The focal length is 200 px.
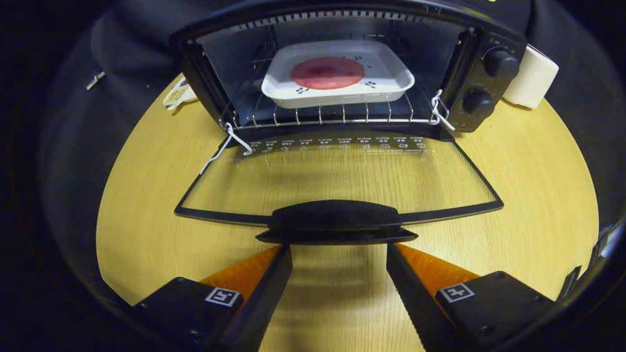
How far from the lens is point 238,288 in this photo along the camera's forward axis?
9.0cm

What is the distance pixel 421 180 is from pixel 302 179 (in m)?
0.14

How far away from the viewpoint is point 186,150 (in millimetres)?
288

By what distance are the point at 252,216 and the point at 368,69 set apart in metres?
0.23

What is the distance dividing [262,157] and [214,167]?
74mm

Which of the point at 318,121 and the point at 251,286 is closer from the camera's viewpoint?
the point at 251,286

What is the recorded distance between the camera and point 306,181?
0.775ft

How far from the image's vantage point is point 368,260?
18.4cm

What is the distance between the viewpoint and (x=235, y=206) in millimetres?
230

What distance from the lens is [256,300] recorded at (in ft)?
0.26

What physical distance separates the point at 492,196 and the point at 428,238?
0.11m

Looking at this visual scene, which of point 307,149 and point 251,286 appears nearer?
point 251,286

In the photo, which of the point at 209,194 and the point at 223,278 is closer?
the point at 223,278

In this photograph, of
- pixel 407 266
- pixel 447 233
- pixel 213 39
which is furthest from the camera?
pixel 447 233

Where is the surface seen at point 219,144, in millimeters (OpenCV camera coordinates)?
(-140, -51, 279)

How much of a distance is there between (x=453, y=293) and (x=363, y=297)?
13.1cm

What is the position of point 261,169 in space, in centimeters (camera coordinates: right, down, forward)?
(-6.5, -0.8, 25.1)

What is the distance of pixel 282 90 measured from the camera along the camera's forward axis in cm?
19.2

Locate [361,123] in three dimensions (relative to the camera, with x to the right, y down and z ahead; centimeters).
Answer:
(5.6, -7.0, 22.7)

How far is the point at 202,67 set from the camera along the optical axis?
15.8 cm

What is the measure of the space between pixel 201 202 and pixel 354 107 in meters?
0.23

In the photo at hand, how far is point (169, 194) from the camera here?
254 millimetres

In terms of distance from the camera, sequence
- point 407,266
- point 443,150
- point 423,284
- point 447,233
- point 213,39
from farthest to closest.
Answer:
point 443,150 → point 447,233 → point 213,39 → point 407,266 → point 423,284
